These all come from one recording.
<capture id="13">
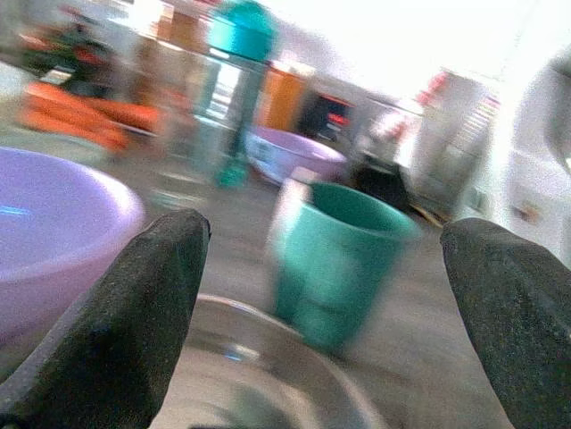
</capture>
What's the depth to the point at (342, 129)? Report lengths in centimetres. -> 60.3
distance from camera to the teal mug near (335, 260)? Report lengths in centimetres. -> 19.6
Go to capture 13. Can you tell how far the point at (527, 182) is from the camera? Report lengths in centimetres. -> 43.2
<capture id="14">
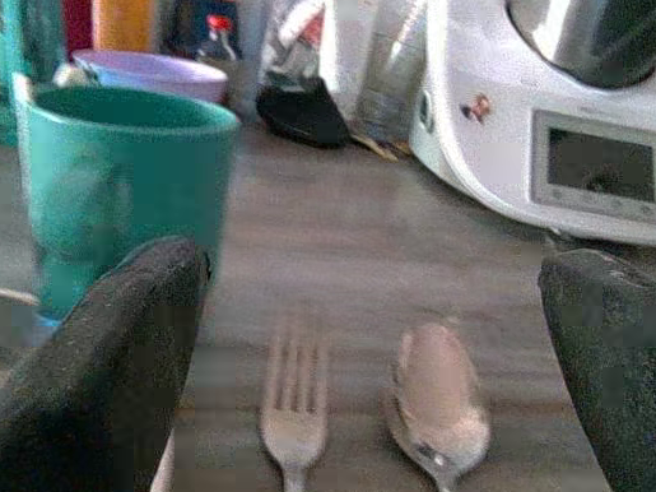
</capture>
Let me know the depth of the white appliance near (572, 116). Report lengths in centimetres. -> 44.0
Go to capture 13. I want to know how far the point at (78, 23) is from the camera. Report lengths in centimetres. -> 55.2
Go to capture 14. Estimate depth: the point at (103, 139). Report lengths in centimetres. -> 16.1
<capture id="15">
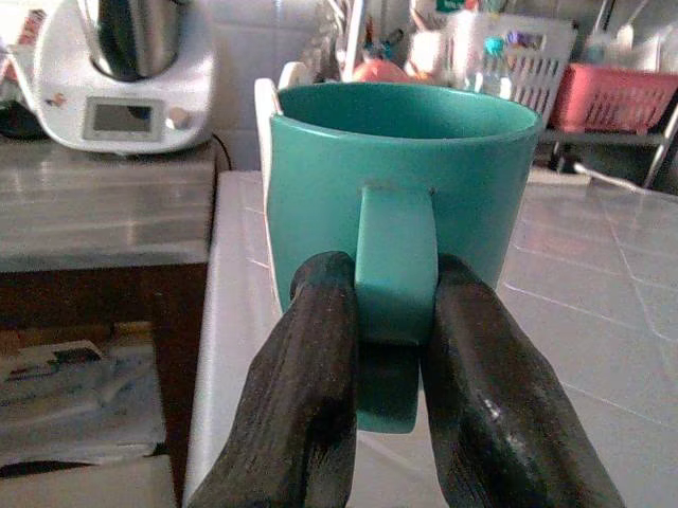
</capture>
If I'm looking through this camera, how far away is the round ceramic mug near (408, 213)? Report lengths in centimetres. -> 8.6
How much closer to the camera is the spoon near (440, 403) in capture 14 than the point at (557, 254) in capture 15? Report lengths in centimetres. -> 25.3
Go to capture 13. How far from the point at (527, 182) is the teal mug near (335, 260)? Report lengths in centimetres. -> 35.7
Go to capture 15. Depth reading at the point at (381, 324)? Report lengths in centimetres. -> 7.7
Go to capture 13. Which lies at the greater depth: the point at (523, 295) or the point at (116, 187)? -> point at (116, 187)
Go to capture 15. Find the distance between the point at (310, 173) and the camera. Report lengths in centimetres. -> 10.1
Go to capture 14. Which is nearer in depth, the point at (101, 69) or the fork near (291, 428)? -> fork near (291, 428)
